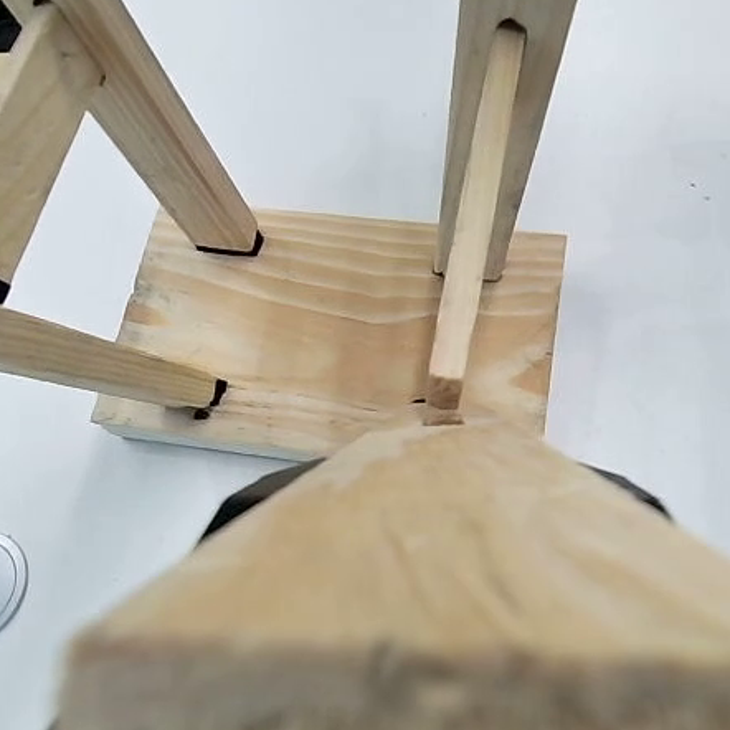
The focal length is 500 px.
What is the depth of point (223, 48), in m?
0.368
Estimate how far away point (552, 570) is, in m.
0.063
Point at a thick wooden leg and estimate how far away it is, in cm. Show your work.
Pixel: (139, 108)
Endpoints: (109, 136), (173, 86)
Apparent size = √((173 - 109)² + (136 - 86)²) = 81 px
Actual size ≈ 3.0 cm
Distance from the camera = focal length × actual size / apparent size = 500 × 3.0 / 81 = 18.5 cm
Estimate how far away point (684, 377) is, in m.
0.272
